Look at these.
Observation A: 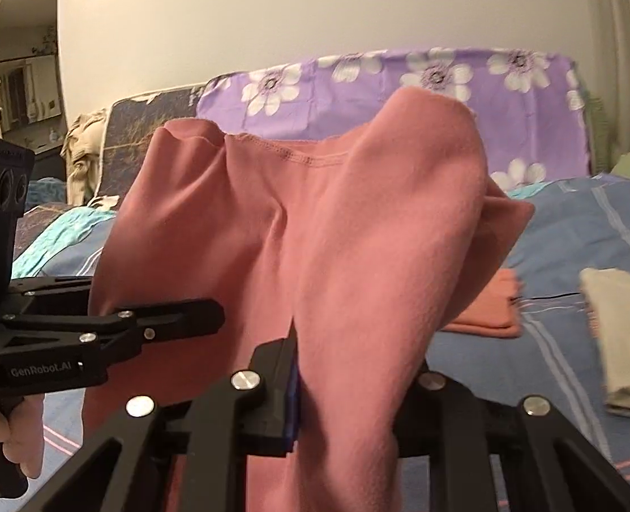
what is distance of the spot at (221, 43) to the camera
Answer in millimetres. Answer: 1234mm
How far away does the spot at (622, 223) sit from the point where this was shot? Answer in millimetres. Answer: 507mm
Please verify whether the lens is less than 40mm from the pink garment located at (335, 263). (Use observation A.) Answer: Nope
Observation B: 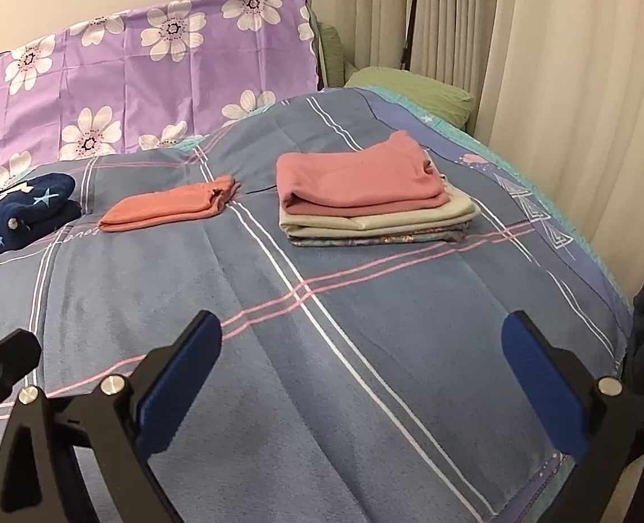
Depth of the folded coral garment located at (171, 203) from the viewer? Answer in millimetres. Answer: 484mm
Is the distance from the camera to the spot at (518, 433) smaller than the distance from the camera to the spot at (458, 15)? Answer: Yep
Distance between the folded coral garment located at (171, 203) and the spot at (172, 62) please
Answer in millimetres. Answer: 823mm
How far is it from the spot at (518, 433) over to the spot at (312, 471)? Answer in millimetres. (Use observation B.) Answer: 160mm
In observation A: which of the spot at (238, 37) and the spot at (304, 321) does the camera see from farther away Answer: The spot at (238, 37)
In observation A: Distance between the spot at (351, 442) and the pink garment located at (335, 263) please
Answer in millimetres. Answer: 45mm
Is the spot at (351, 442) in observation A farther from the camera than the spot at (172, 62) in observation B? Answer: Nope
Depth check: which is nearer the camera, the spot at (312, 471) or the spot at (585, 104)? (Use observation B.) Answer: The spot at (312, 471)
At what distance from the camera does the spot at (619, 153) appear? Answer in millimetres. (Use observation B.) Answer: 564mm
